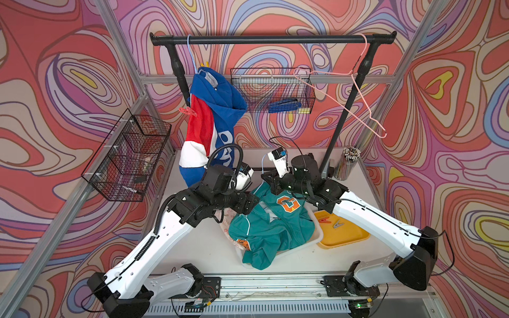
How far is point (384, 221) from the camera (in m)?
0.455
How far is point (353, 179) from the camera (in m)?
1.075
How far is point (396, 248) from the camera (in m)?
0.437
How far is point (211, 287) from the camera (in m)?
0.742
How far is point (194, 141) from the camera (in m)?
0.548
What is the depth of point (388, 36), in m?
0.527
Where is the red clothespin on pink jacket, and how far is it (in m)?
(324, 220), 0.916 m
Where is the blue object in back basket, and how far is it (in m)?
(288, 104), 0.921 m
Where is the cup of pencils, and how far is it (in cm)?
(350, 155), 94.7 cm
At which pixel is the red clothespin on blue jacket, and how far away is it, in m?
(188, 111), 0.543 m
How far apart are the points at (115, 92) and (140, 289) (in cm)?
74.0
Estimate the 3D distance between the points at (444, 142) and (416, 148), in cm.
11.9
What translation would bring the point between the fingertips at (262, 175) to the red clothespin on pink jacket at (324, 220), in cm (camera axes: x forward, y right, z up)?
19.6, 29.8, -21.9
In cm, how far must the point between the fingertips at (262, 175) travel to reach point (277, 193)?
10.9
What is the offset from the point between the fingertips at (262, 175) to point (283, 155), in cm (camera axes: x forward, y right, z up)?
-10.0, 6.5, 6.8
